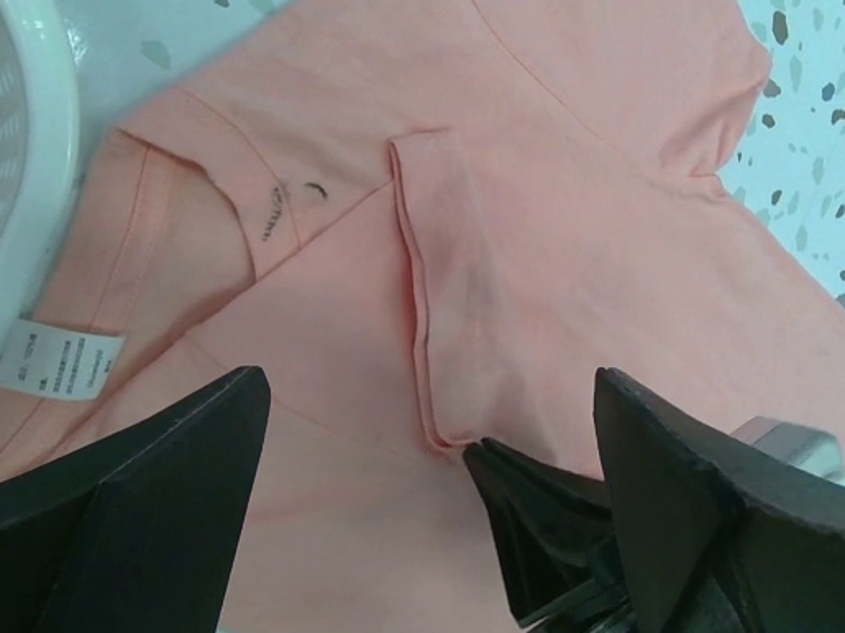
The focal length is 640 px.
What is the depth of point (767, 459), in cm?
8.9
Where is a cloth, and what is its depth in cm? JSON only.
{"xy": [437, 200], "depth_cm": 29.7}
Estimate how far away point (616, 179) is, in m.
0.35
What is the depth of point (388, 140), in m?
0.28
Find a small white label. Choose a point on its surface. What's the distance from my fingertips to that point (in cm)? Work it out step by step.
Where the fingertips would meet: pixel (428, 378), depth ≈ 14.8 cm
Small white label: pixel (50, 361), depth ≈ 22.0 cm
Forward = object depth - fingertip depth = 22.0 - 14.8 = 7.2 cm
Right of the fingertips ≈ -13.6 cm
Down from the fingertips ≈ 0.7 cm
Total distance = √(forward² + right² + down²) = √(7.2² + (-13.6)² + 0.7²) = 15.4 cm
